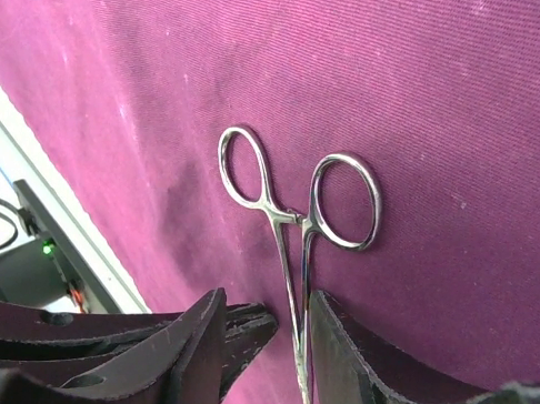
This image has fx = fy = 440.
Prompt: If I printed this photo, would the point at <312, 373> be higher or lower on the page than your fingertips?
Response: In the photo, the point at <312, 373> appears lower than the fingertips.

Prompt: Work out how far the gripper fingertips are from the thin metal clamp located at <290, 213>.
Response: Something like 32 mm.

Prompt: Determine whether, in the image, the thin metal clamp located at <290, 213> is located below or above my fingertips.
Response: The thin metal clamp located at <290, 213> appears above the fingertips in the image.

